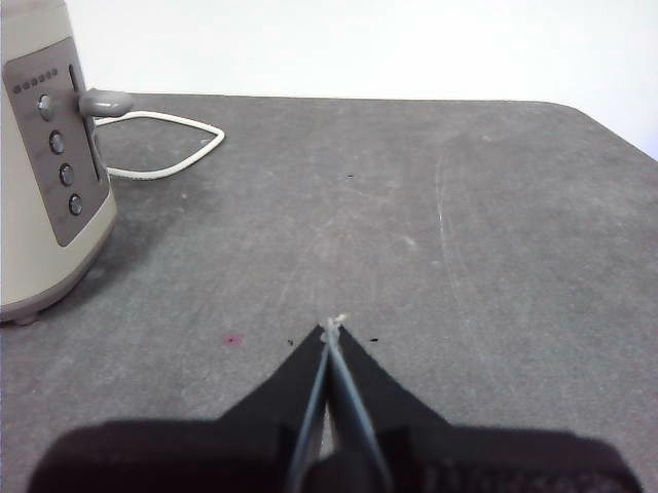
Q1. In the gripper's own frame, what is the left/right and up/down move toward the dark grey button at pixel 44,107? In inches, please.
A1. The alignment correction needed for the dark grey button at pixel 44,107 in gripper coordinates is 6.5 in to the left and 2.0 in up.

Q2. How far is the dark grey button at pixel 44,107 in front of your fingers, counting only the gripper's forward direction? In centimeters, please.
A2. 15.8 cm in the pointing direction.

